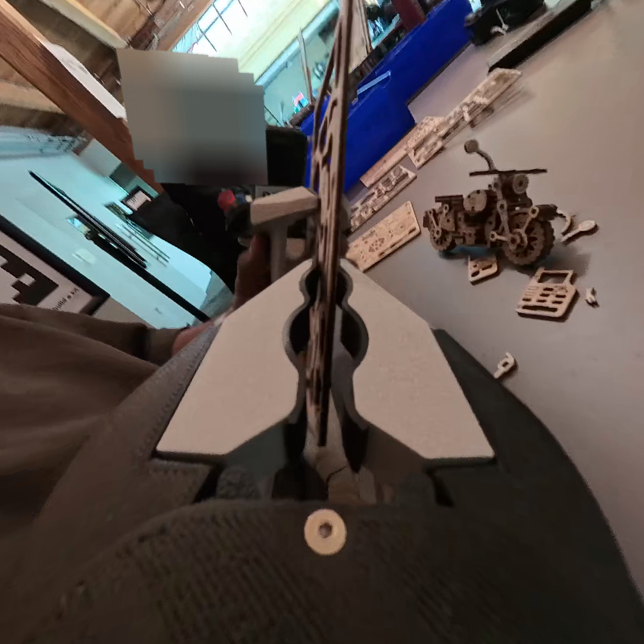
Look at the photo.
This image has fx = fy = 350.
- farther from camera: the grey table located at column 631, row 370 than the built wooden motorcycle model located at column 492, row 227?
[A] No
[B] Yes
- [A]
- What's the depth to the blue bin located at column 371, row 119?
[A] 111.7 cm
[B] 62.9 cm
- [B]
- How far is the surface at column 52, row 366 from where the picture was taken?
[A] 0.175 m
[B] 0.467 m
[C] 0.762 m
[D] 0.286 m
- [D]
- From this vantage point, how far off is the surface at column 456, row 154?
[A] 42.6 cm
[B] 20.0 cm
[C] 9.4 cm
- [A]
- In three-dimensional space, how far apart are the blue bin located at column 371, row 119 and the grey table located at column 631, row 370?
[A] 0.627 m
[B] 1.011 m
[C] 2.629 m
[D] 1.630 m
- [A]
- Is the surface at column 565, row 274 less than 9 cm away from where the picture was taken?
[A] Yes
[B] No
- [B]
